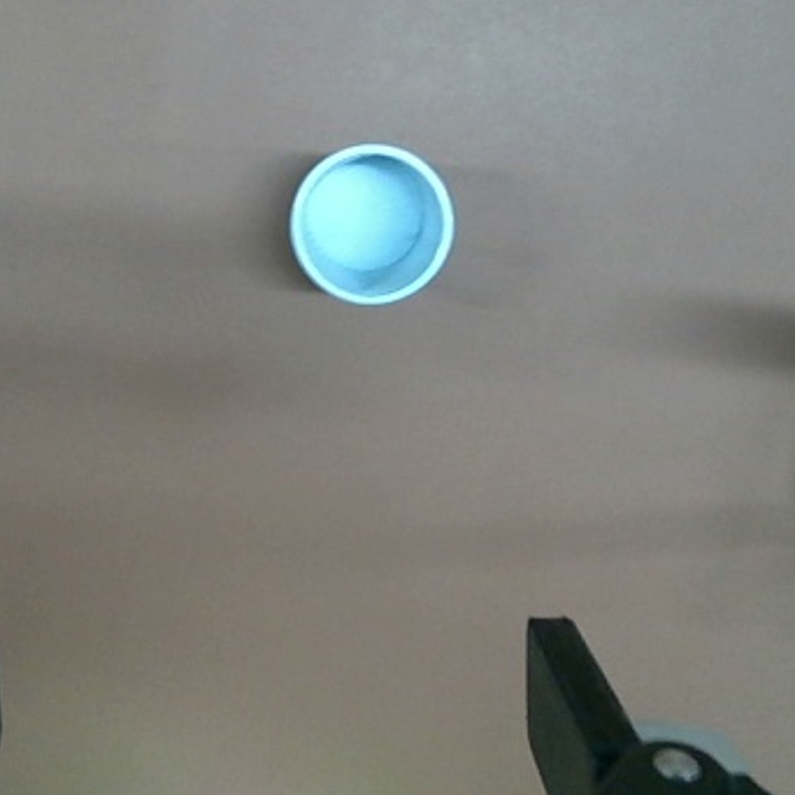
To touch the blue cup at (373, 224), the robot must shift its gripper 0.05 m to the right, 0.06 m up and 0.44 m forward.
